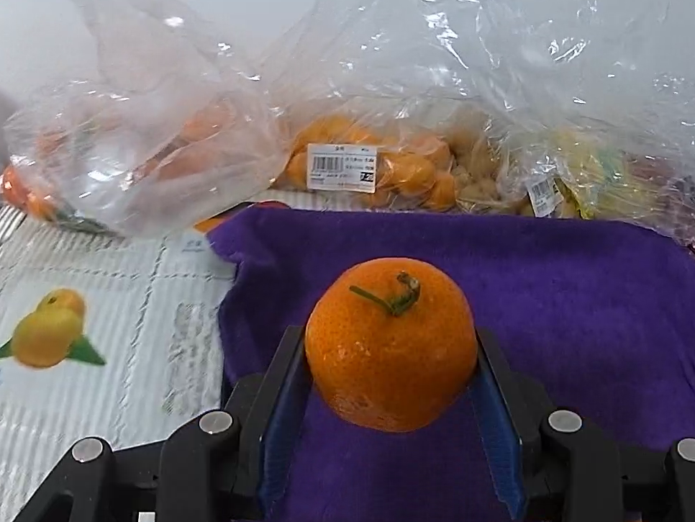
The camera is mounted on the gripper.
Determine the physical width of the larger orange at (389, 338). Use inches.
Close to 1.6 inches.
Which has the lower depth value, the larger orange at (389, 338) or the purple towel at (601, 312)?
Closer: the larger orange
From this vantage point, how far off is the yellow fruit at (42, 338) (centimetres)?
That's 20.6 centimetres.
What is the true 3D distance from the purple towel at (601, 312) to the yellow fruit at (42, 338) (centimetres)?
Straight line: 38.2 centimetres.
